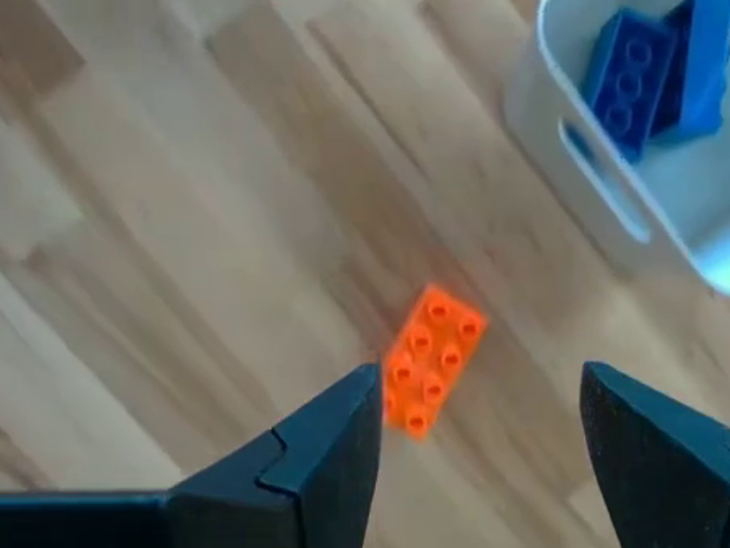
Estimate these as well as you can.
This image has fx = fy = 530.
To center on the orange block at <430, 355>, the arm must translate left.
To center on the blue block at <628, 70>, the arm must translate right.
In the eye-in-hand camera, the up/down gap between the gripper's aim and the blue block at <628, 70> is 68 millimeters up.
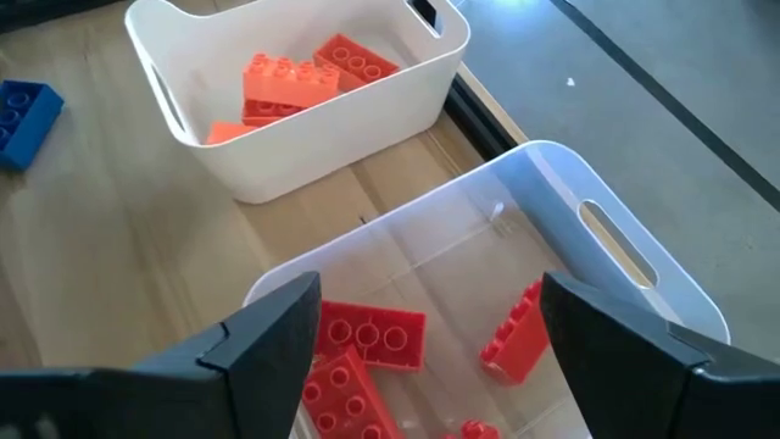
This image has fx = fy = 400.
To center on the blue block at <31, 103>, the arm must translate left.
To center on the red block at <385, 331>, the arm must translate left.
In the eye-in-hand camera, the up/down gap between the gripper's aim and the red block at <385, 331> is 83 millimeters down.
